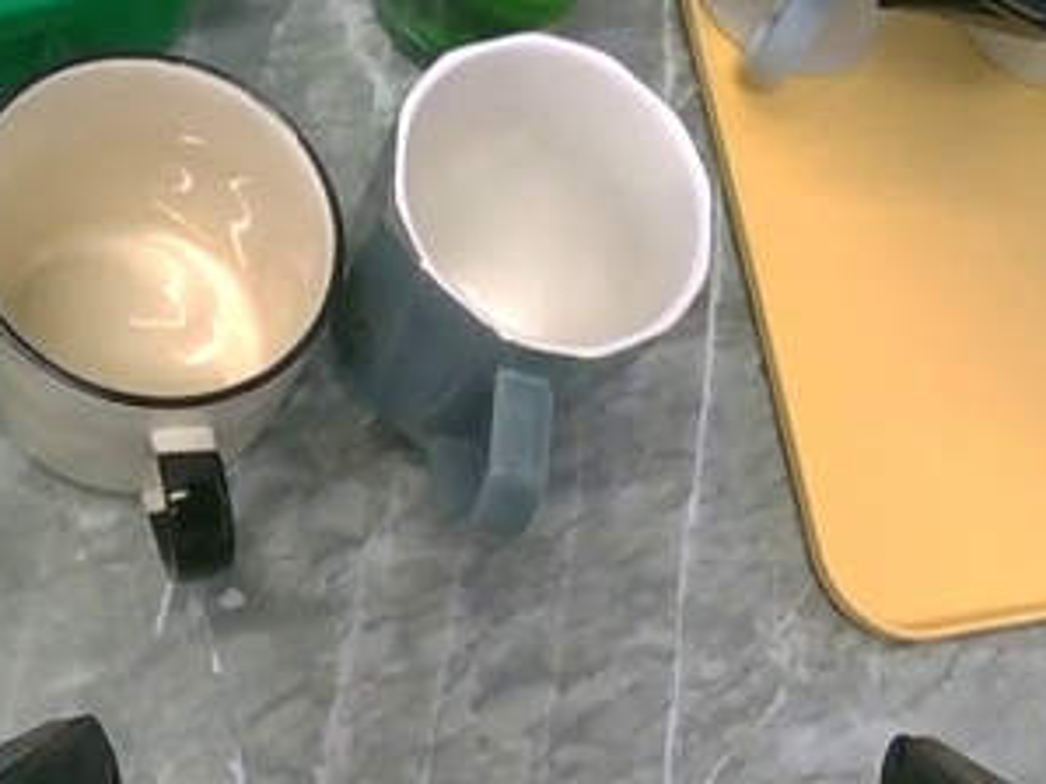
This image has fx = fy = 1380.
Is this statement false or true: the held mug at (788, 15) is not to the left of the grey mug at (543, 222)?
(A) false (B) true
B
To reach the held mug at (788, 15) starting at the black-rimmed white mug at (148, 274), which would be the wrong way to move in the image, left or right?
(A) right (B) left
B
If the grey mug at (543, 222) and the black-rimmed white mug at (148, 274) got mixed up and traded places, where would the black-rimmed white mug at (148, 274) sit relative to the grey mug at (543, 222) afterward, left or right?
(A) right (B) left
A
